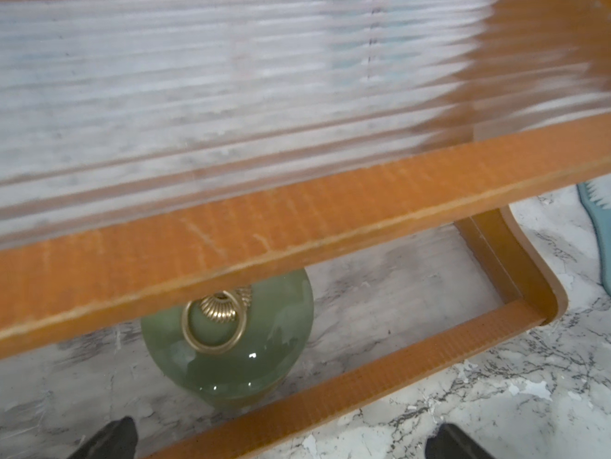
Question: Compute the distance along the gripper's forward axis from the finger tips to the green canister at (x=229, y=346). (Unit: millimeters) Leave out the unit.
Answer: 29

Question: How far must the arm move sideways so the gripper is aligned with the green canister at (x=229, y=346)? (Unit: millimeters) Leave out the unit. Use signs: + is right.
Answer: -19

